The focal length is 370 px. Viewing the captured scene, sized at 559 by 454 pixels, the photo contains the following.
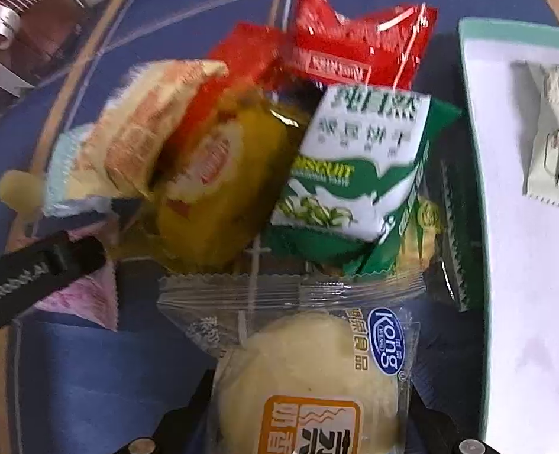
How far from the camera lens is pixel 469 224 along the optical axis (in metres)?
0.134

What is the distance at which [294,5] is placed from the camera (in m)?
0.235

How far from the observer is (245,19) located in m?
0.246

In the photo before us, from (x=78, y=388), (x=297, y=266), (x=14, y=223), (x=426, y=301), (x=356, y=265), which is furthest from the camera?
(x=14, y=223)

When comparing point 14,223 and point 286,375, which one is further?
point 14,223

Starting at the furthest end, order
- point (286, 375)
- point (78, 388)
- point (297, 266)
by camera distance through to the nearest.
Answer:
1. point (78, 388)
2. point (297, 266)
3. point (286, 375)

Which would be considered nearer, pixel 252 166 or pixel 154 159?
pixel 252 166

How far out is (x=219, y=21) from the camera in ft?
0.839

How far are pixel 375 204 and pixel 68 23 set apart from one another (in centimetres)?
46.0

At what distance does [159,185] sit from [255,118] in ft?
0.182

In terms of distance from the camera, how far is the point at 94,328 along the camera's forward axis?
19.3 cm

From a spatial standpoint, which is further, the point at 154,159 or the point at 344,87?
the point at 154,159

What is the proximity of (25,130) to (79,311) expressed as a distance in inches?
11.14

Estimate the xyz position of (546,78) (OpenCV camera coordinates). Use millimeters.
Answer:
(127, -80, 132)

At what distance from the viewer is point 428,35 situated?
0.450 feet

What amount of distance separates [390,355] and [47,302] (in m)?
0.179

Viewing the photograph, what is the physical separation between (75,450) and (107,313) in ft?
0.333

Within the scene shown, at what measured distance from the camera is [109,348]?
184 millimetres

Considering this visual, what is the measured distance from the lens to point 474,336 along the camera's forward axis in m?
0.127

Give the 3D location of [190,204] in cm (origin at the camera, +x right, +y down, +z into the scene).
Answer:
(-3.5, -0.9, 14.3)

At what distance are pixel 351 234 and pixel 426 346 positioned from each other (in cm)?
6.1

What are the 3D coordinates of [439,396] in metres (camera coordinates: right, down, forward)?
(0.064, 0.066, 0.123)

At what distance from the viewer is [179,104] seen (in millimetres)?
184
